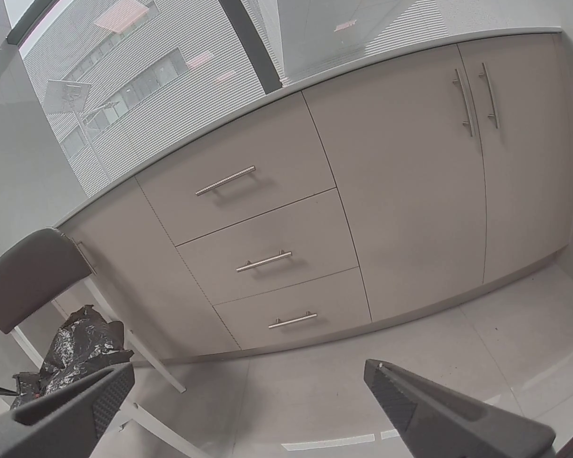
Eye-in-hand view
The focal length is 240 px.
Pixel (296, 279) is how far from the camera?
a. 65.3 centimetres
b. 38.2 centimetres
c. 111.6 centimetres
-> a.
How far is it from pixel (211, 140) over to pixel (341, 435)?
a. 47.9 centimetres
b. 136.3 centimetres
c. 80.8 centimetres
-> c.
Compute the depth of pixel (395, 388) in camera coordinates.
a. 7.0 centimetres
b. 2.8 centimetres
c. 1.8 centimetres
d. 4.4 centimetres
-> a.
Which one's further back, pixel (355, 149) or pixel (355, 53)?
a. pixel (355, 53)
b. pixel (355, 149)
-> a.
